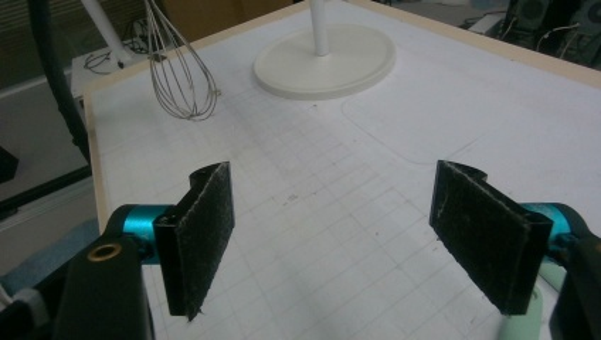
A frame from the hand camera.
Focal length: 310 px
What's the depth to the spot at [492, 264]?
It's 0.074 m away.

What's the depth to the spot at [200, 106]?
It's 0.426 m away.

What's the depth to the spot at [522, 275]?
It's 0.067 m away.

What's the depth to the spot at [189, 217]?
It's 0.074 m away.

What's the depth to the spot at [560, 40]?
It's 1.303 m away.

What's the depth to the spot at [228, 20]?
It's 1.781 m away.

